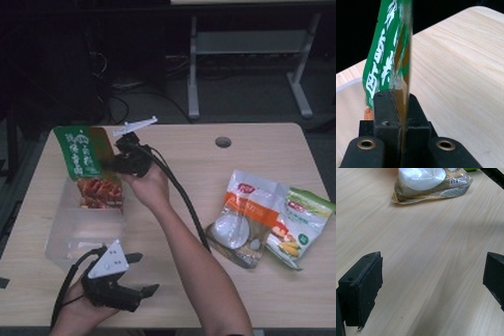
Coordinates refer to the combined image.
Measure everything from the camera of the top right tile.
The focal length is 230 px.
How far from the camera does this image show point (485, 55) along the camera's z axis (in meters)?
0.353

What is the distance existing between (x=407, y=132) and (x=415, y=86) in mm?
246

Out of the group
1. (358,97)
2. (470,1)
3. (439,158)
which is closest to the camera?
(439,158)

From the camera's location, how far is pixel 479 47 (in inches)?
14.52

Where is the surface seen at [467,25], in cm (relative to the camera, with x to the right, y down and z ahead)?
(7.7, -9.9, 41.3)

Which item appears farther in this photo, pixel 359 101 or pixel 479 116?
pixel 479 116

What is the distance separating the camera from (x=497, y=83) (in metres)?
0.312

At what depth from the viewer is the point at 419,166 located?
0.256 feet

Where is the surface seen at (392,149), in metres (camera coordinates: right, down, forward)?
(-0.009, 0.023, 0.076)

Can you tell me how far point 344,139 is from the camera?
0.764 ft

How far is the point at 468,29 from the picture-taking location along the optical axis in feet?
1.327

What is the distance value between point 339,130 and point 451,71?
0.182 metres

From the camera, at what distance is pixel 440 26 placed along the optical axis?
419 mm

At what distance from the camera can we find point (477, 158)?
0.243 meters

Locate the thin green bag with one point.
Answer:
(386, 55)

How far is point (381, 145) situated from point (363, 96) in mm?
155

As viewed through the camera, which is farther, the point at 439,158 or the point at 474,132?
the point at 474,132

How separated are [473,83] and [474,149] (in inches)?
3.80
